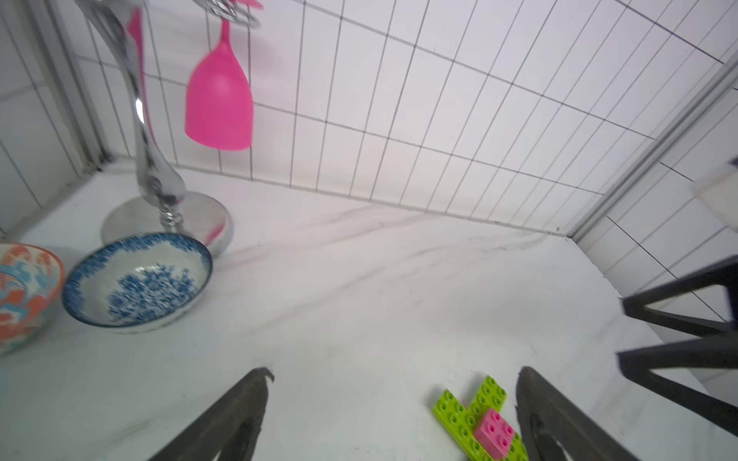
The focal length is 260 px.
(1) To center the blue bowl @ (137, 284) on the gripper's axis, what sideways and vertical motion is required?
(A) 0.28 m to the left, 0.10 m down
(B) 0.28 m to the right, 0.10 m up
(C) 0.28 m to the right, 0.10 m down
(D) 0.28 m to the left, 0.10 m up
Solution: (A)
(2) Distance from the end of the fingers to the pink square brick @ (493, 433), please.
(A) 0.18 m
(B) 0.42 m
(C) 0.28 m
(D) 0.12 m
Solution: (C)
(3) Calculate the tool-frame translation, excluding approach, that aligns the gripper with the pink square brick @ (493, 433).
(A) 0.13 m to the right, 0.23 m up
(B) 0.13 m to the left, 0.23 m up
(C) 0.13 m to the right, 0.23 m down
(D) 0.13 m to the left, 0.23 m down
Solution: (C)
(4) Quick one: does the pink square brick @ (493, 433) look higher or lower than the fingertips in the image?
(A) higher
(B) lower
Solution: (B)
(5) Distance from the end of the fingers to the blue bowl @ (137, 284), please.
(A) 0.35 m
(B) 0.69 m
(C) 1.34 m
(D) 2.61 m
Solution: (A)
